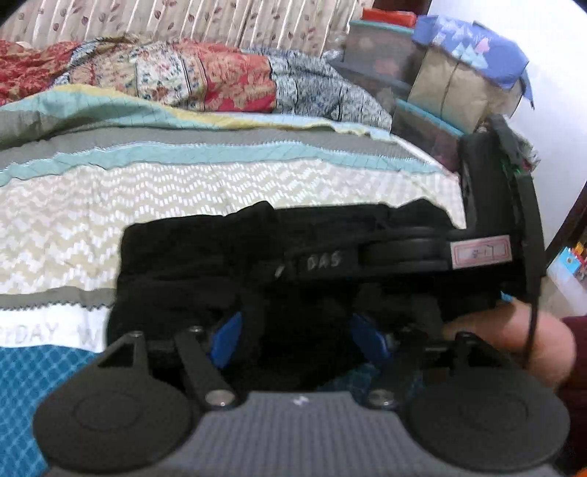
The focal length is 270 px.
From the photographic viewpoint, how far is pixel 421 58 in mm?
845

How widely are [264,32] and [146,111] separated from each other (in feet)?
3.27

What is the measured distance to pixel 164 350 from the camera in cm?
8.4

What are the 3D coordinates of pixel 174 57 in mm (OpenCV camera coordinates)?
(-327, -507, 522)

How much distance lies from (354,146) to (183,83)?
0.46 metres

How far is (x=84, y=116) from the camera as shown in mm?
390

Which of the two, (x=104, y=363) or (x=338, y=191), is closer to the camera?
(x=104, y=363)

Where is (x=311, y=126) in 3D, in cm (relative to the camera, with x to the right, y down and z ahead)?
(3.2, -33.5, 68.0)

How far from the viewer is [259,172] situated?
0.42 metres

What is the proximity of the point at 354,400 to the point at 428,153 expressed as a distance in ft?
3.46

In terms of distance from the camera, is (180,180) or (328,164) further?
(328,164)

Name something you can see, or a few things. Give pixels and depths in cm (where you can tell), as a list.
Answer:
- striped bedspread [146, 191]: 31.1 cm
- black pants [191, 264]
- quilt [206, 76]: 53.0 cm

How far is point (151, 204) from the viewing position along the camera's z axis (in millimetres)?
293

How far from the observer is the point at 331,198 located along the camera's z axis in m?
0.40

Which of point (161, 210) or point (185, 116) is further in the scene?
point (185, 116)

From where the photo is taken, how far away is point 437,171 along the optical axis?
2.331ft

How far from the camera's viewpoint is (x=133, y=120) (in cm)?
44.6

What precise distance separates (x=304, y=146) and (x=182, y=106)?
0.30 m
